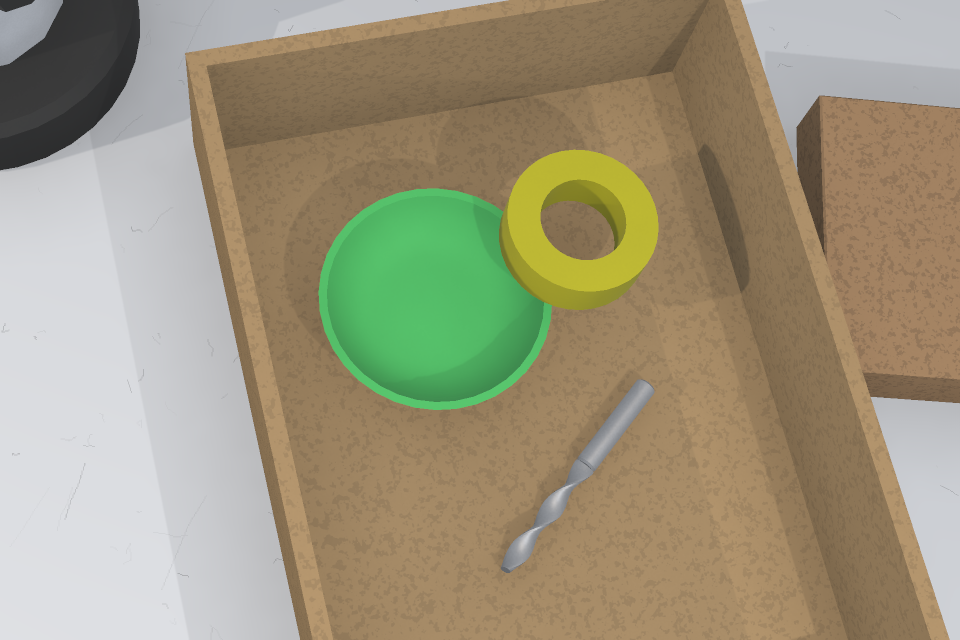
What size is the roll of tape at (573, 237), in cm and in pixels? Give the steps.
Physical size ≈ 5.9 cm
Edges: (543, 300), (613, 159)
Size in the image = √((613 - 543)² + (300 - 159)²) = 157 px
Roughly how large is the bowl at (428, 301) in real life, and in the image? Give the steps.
Physical size ≈ 8.4 cm
Edges: (377, 202), (480, 401)
Size in the image = √((480 - 377)² + (401 - 202)²) = 224 px
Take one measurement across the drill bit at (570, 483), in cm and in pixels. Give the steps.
Physical size ≈ 9.0 cm
Edges: (504, 571), (648, 382)
Size in the image = √((648 - 504)² + (571 - 382)²) = 238 px
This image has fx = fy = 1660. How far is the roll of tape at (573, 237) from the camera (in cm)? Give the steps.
Distance = focal length × physical size / size in the image = 1660 × 5.9 / 157 = 62.4 cm
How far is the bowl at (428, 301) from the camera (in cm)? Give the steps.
Distance = focal length × physical size / size in the image = 1660 × 8.4 / 224 = 62.2 cm
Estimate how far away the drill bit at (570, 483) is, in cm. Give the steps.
Distance = focal length × physical size / size in the image = 1660 × 9.0 / 238 = 62.8 cm
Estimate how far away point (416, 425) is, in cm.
61.4
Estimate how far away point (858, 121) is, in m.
0.645
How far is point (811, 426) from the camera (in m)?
0.603
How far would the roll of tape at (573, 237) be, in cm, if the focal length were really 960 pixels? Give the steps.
Distance = focal length × physical size / size in the image = 960 × 5.9 / 157 = 36.1 cm
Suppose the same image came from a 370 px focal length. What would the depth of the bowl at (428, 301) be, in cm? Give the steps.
Distance = focal length × physical size / size in the image = 370 × 8.4 / 224 = 13.9 cm
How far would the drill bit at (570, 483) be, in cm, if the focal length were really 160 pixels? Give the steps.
Distance = focal length × physical size / size in the image = 160 × 9.0 / 238 = 6.1 cm
